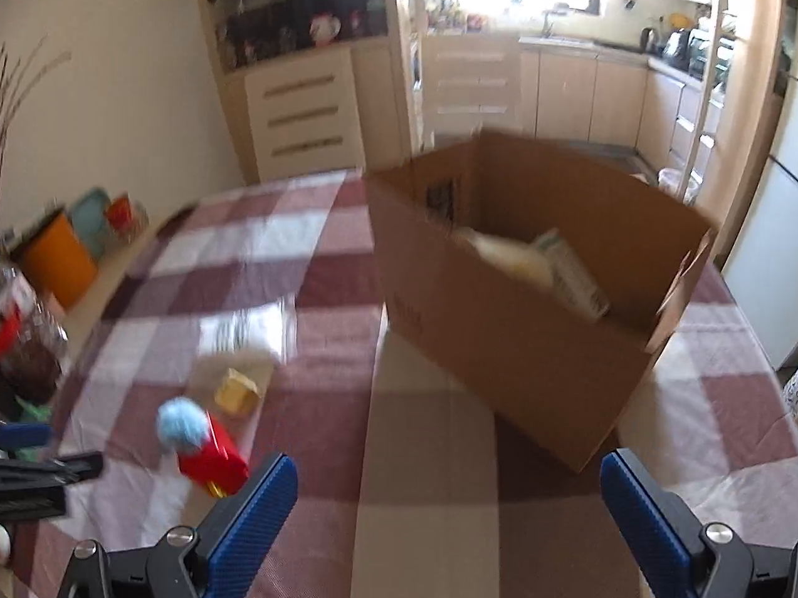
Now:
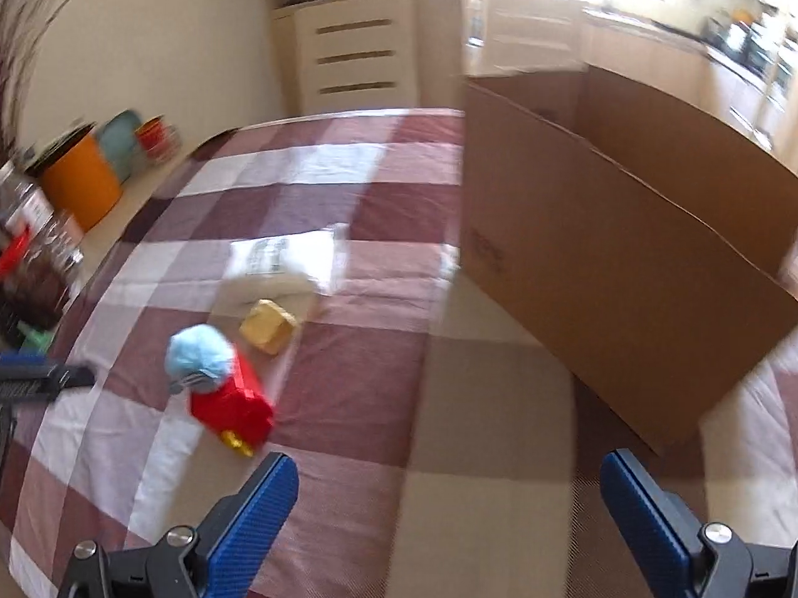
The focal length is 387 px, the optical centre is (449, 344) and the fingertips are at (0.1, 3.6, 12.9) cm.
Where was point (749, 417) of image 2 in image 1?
[671, 426]
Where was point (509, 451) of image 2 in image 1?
[442, 481]
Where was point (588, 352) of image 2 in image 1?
[503, 394]
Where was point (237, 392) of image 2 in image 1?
[217, 452]
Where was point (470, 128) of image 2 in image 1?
[374, 219]
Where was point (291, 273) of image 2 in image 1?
[253, 347]
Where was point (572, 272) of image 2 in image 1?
[469, 332]
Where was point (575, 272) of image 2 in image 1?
[471, 331]
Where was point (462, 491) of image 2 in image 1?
[404, 518]
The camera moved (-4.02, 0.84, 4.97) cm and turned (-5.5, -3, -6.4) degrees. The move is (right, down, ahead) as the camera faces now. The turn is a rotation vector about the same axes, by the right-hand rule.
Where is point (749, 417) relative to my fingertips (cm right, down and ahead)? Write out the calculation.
Same point in image 1: (671, 426)
Lens distortion: too large to triangulate
Depth by eye ≈ 24.0 cm
Right of the camera ≈ 24.4 cm
Down from the camera ≈ 6.0 cm
From the fingertips = (right, down, depth) - fingertips = (24.4, 6.0, 24.0) - (0.1, 3.6, 12.9) = (24.3, 2.4, 11.1) cm
If I closed now, would that point be between the fingertips? no
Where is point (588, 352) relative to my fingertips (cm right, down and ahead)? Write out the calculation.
Same point in image 1: (503, 394)
Lens distortion: too large to triangulate
Depth by eye ≈ 23.9 cm
Right of the camera ≈ 9.0 cm
Down from the camera ≈ 0.5 cm
From the fingertips = (right, down, depth) - fingertips = (9.0, 0.5, 23.9) - (0.1, 3.6, 12.9) = (8.9, -3.1, 11.0) cm
If I closed now, would that point be between the fingertips? no
